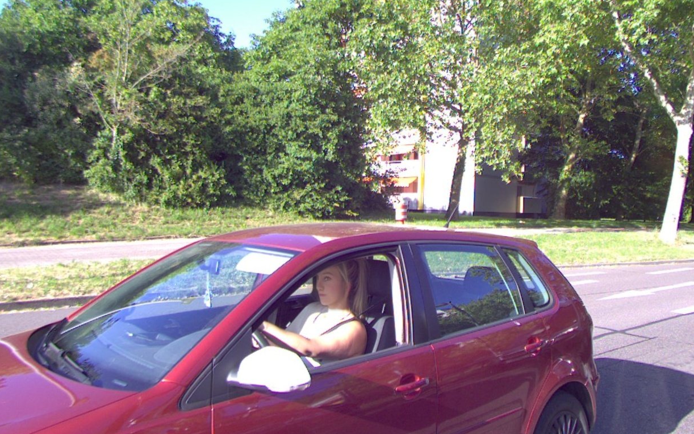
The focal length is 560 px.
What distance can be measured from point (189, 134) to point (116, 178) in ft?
9.78

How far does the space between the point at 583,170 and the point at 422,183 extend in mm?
13520

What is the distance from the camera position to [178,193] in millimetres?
19947

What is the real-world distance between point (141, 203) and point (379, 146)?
986 centimetres

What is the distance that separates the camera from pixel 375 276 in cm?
402

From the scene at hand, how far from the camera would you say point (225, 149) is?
22.0 metres

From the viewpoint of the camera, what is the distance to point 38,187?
18.5 metres

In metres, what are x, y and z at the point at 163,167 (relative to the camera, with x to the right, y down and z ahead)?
(-6.55, -1.72, 20.18)

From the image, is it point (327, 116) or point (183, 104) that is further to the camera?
point (327, 116)

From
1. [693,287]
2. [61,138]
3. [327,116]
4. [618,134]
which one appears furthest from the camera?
[618,134]

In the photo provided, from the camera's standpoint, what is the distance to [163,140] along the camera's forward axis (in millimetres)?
20668

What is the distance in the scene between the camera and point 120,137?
19.5 metres

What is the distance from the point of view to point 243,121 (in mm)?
21968

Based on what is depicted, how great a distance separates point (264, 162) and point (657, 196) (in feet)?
102

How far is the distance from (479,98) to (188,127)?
11.0 m

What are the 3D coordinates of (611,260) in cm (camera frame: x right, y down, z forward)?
(805, 128, 1709)

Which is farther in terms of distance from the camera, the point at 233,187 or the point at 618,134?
the point at 618,134

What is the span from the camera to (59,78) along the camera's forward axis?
20.5 m

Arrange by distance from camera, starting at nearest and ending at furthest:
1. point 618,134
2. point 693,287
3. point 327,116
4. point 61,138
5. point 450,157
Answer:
point 693,287 → point 61,138 → point 327,116 → point 618,134 → point 450,157

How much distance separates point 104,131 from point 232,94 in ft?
17.7

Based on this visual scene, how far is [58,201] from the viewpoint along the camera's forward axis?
17.9 m

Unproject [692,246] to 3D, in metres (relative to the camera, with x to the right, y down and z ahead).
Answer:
(12.83, 1.05, 20.82)
